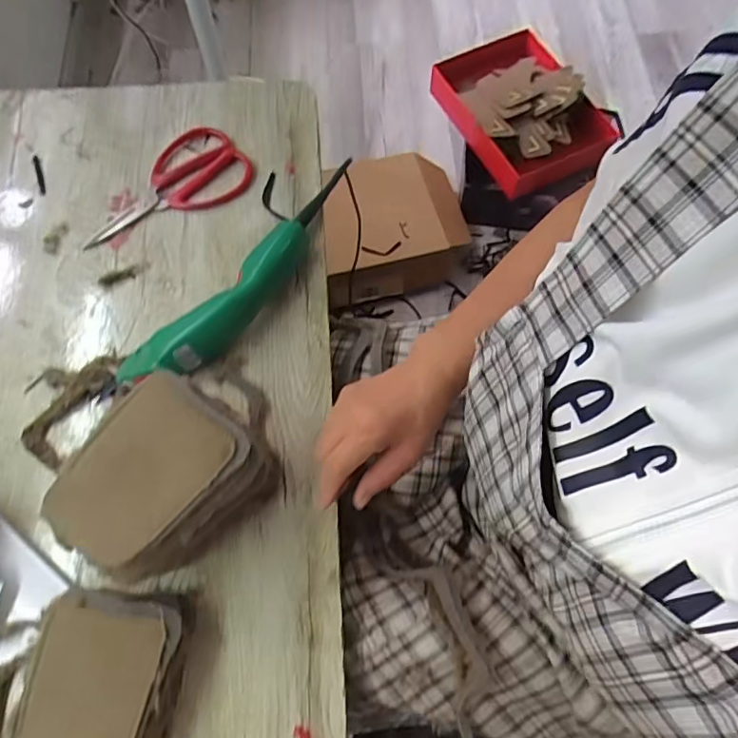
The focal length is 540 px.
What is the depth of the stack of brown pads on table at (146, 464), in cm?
41.9
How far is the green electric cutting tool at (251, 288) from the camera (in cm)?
51.6
